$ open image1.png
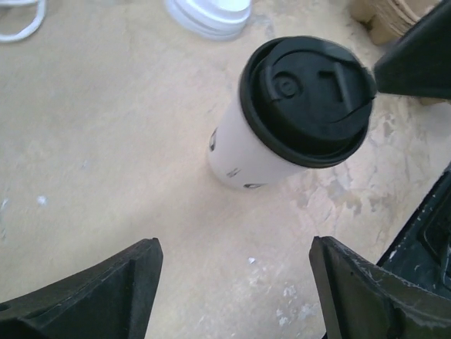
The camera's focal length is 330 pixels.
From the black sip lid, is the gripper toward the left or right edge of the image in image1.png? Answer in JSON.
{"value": "left"}

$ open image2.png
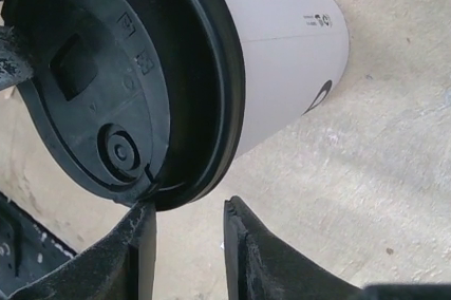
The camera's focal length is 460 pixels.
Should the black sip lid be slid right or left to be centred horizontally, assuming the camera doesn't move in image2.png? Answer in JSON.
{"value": "right"}

